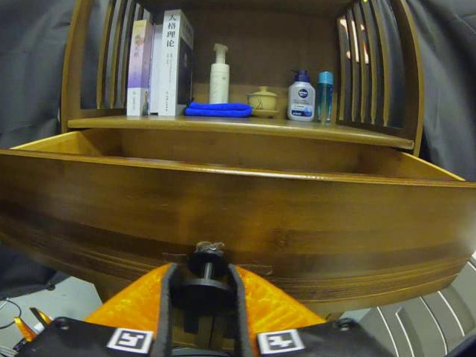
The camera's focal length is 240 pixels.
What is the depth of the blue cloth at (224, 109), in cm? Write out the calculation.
Real size ≈ 12.9 cm
Edges: (186, 108), (251, 110)
Size in the image = sqrt((251 - 186)^2 + (110 - 108)^2) = 65 px
Distance from the camera = focal length * real size / size in the image = 240 * 12.9 / 65 = 47.6 cm
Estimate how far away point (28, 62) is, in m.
0.621
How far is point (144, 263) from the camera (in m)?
0.162
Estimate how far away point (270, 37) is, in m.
0.540
